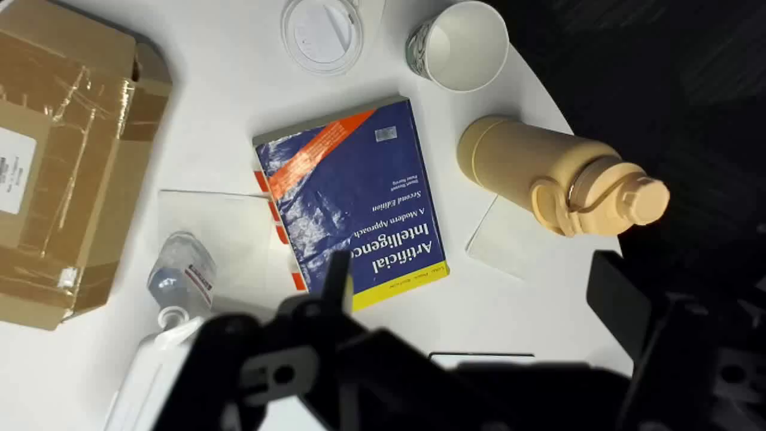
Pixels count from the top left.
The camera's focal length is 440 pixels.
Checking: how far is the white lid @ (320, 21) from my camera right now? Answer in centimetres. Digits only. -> 48.8
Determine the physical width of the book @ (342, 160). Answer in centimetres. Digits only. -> 18.1
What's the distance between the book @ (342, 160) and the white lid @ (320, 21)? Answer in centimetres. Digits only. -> 15.5
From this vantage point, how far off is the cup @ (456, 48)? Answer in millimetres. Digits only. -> 514
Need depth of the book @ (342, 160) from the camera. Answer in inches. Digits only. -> 19.8
